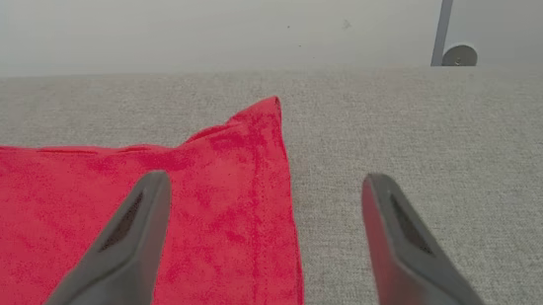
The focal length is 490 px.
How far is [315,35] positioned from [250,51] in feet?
0.257

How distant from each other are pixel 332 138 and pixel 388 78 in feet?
0.304

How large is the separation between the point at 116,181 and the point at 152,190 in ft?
0.535

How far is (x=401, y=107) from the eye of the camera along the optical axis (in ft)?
1.056

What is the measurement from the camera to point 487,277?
214 millimetres

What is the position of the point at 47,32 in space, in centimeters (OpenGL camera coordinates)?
(-25.9, 13.9, -54.5)

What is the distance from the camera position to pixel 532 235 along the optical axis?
0.232 m

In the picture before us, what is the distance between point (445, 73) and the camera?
36.2cm

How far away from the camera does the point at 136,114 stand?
0.319 meters

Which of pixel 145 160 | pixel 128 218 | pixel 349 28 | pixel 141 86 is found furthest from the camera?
pixel 349 28

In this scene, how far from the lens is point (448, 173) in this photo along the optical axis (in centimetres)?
26.6

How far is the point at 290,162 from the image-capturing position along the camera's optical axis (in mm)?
273

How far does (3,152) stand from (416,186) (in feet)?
0.746

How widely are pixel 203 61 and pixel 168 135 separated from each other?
0.960ft

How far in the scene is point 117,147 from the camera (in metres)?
0.274

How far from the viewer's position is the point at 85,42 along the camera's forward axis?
1.820 ft

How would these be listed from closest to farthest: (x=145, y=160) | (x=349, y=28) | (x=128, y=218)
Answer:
(x=128, y=218) < (x=145, y=160) < (x=349, y=28)

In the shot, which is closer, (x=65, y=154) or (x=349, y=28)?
(x=65, y=154)

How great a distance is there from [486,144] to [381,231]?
8.70 inches

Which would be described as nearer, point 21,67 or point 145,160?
point 145,160

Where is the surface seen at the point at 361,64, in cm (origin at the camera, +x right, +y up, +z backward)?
(10.7, 10.5, -57.7)

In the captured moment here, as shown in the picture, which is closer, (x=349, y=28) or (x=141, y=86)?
(x=141, y=86)

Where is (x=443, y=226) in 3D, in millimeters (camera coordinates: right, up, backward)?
(80, -34, -235)
